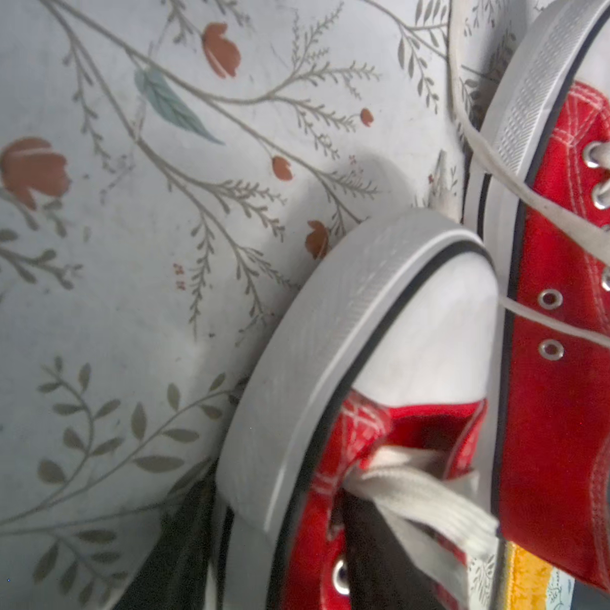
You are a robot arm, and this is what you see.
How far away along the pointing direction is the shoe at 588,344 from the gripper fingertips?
54 millimeters.

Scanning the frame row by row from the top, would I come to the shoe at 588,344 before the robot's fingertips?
Yes.

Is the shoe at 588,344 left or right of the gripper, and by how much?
127 millimeters to the right.

